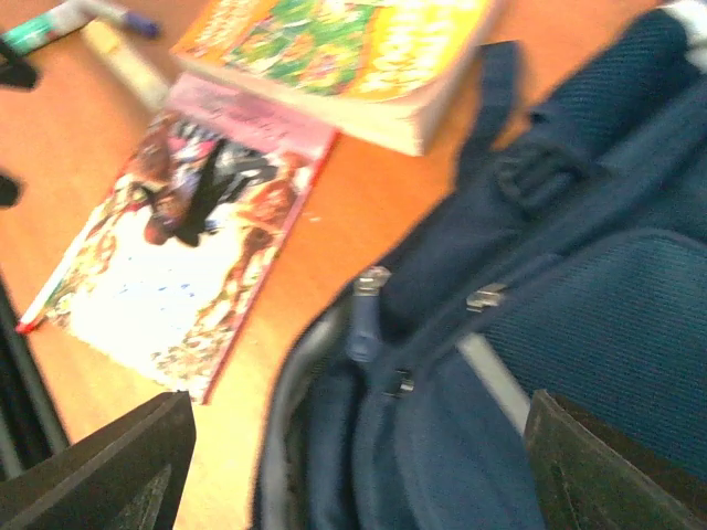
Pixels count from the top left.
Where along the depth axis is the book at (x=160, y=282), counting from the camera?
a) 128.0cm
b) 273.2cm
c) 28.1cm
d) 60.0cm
c)
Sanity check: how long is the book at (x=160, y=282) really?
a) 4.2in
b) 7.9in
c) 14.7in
b)
